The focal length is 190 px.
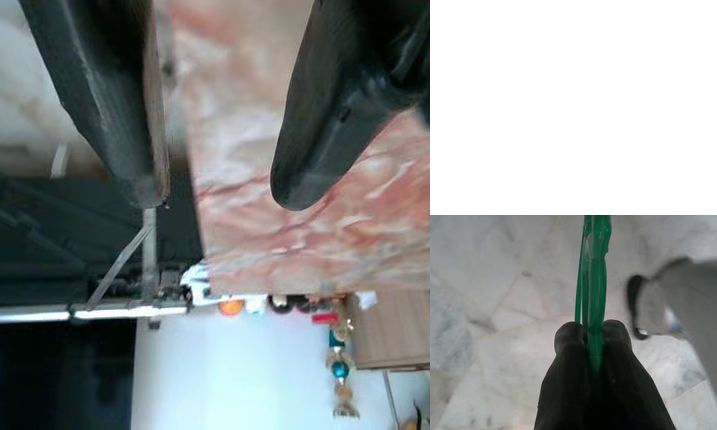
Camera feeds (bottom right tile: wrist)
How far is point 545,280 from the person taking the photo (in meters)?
0.60

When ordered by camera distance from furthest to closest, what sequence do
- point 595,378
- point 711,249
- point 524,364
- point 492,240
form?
1. point 524,364
2. point 492,240
3. point 711,249
4. point 595,378

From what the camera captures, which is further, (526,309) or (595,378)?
(526,309)

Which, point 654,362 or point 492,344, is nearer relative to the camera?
point 654,362

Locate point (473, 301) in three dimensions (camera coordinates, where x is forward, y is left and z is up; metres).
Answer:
(0.667, 0.352, 0.072)

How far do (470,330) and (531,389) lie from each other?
1.023 feet

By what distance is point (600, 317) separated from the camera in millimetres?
72

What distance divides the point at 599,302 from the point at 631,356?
0.02m

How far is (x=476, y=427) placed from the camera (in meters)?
0.80

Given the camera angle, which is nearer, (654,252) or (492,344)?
(654,252)

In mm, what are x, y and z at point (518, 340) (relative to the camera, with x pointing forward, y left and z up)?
(669, 193, -65)

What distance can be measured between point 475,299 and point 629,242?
538 millimetres

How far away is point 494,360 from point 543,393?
71.5 centimetres

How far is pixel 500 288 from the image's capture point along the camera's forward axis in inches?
25.11

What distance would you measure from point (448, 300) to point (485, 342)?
0.20 meters

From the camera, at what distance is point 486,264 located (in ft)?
2.06

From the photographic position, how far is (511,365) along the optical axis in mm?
695

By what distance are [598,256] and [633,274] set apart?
538mm

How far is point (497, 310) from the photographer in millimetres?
659

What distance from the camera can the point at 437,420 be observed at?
0.84 metres

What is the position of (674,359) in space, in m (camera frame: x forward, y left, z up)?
(0.604, -0.325, -0.119)

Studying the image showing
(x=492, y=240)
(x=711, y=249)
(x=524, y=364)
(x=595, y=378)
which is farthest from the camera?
(x=524, y=364)

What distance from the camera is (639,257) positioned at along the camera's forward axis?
1.805 feet
